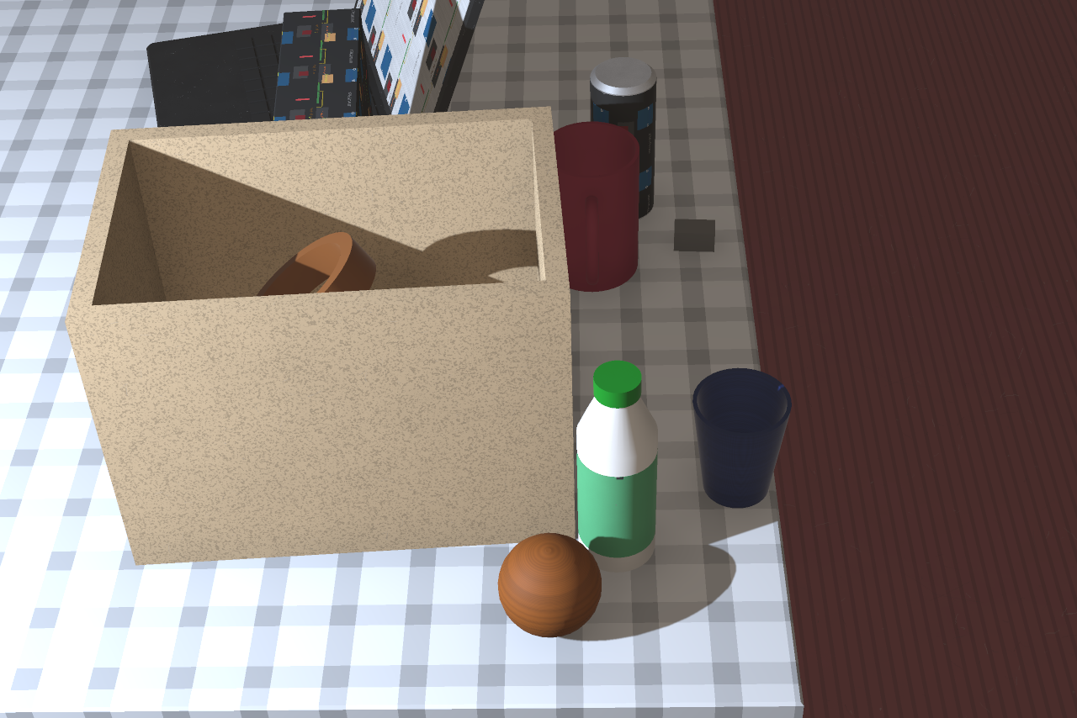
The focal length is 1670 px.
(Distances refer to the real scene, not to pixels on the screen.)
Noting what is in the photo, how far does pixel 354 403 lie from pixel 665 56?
67.4 cm

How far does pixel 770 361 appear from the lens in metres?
2.178

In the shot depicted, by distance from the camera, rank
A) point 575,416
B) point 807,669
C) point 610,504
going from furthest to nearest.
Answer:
point 807,669
point 575,416
point 610,504

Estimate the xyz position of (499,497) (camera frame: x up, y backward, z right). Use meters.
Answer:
(-0.092, -1.108, -0.026)

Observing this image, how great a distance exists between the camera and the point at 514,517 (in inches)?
44.18

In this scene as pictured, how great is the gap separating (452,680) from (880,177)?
1.592m

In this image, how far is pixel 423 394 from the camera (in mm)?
1041

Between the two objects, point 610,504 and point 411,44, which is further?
point 411,44

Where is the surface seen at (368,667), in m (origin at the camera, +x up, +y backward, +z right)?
(-0.197, -1.065, -0.109)

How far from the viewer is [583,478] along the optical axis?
3.524 ft

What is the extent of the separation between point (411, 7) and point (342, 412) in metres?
0.541

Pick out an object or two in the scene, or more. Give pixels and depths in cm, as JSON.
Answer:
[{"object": "bottle", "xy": [617, 471], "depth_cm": 105.2}, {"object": "block", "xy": [694, 235], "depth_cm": 135.8}]

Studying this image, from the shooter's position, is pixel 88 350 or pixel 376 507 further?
pixel 376 507

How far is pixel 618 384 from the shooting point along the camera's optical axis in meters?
1.027

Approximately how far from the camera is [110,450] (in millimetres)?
1060

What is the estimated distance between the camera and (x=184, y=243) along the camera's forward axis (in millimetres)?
1185

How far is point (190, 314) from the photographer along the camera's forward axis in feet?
3.243

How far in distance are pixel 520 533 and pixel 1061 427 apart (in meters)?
1.151
